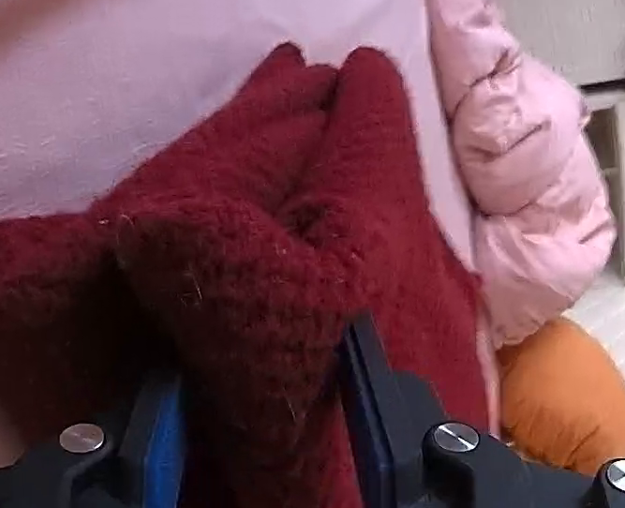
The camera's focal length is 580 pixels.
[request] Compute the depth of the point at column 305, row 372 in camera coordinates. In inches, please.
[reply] About 4.0 inches
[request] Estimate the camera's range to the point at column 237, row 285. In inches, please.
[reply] About 3.9 inches
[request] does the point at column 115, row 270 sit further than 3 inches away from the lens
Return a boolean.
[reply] True
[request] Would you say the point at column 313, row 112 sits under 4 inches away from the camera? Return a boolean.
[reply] False
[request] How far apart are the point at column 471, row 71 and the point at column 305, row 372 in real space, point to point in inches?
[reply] About 28.6 inches
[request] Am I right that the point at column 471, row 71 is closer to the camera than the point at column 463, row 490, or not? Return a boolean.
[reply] False
